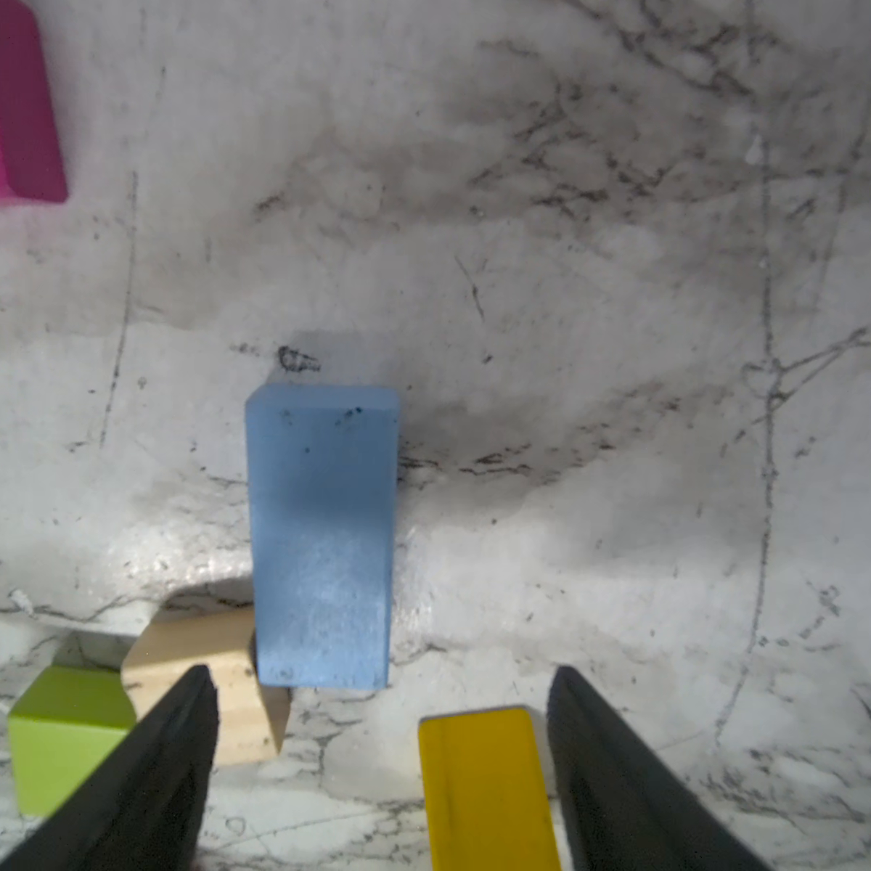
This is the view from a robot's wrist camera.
(1) On the screen, to get to the tan cube at (213, 639), which vertical direction does the blue cube at (319, 433) need to take?
Solution: down
(2) Which side of the jaws is the tan cube at (213, 639) on in the picture, left or right?
Solution: left
(3) Would the fingers be to the left of the blue cube at (319, 433) in this picture?
Solution: No
